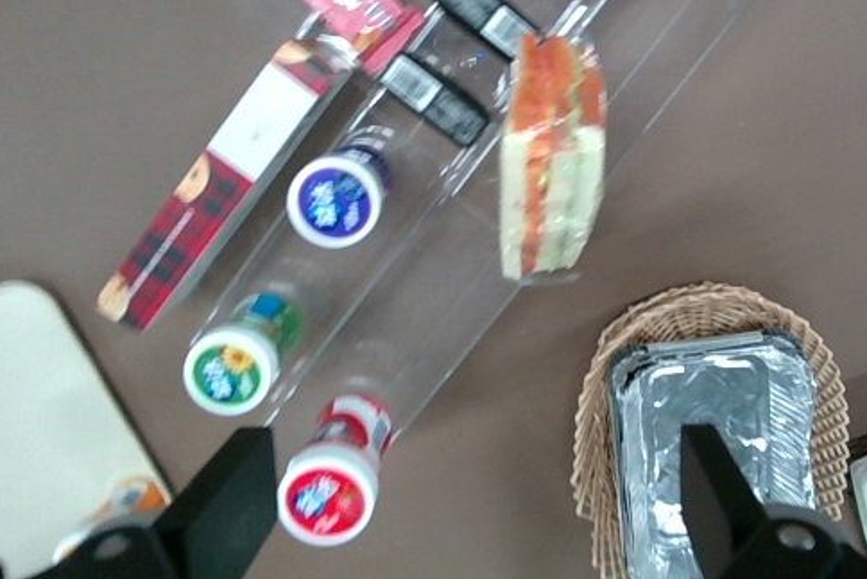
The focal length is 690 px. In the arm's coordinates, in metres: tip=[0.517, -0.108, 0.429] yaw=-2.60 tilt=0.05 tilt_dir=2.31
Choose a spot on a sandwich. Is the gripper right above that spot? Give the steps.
Sandwich: pixel (549, 160)
Where the gripper would land: (507, 215)
Offset right in the picture: about 0.023 m
Offset up in the picture: about 0.035 m
Picture right, in the arm's axes = (cos(yaw), sin(yaw)) = (cos(-2.60), sin(-2.60)) = (-0.857, -0.516)
Picture up, in the arm's axes = (-sin(yaw), cos(yaw)) = (0.516, -0.857)
Move = offset right * picture right + offset up * picture up = 0.023 * (-0.857, -0.516) + 0.035 * (0.516, -0.857) = (-0.002, -0.042) m
Target = tip + move = (0.517, -0.108) + (-0.002, -0.042) = (0.515, -0.150) m
Distance to move = sqrt((-0.002)^2 + (-0.042)^2) = 0.042 m
Lined up (within 0.02 m)? 0.042 >= 0.02, so no
